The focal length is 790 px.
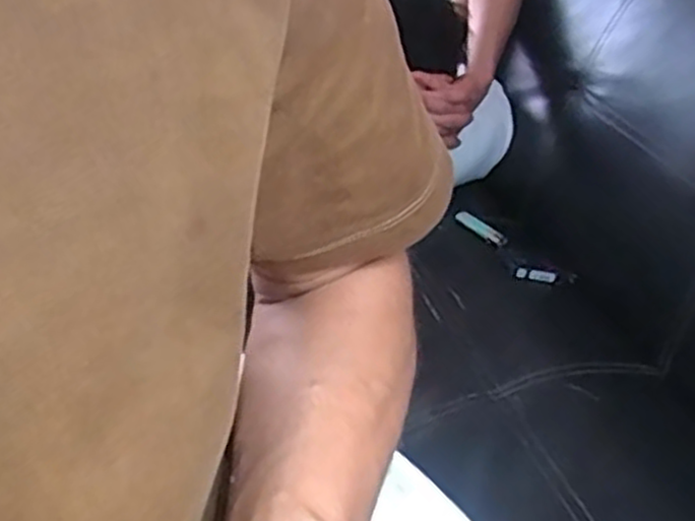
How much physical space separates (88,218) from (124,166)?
0.049 feet

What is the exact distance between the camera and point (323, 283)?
35.6 cm

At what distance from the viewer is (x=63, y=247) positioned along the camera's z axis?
17.8cm

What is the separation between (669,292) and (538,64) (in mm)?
469

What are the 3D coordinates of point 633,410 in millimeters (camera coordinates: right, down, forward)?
(301, 158, 802)

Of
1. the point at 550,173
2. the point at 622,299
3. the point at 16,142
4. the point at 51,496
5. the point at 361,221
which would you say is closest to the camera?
the point at 16,142

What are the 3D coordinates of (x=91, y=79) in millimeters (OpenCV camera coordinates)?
(-55, -40, 178)

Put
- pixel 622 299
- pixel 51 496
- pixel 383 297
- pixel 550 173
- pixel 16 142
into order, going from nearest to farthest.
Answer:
pixel 16 142, pixel 51 496, pixel 383 297, pixel 622 299, pixel 550 173

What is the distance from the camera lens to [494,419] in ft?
2.642

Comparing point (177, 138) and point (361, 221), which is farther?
point (361, 221)

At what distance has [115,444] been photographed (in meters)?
0.205

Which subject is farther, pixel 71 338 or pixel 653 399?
pixel 653 399

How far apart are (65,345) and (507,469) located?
64.4 centimetres

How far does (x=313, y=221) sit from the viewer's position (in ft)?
0.994

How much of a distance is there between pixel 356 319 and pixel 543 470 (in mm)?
485

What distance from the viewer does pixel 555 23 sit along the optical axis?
123.1 centimetres

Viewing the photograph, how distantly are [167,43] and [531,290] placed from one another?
2.943 ft

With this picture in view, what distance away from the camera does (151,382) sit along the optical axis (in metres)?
0.214

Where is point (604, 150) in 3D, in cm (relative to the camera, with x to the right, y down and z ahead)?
(36.0, -15.3, 105.7)

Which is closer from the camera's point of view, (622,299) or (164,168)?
(164,168)

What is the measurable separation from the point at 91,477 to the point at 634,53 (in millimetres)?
1020

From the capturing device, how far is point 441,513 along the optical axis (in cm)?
42.8

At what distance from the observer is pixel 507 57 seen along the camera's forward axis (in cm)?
132.2
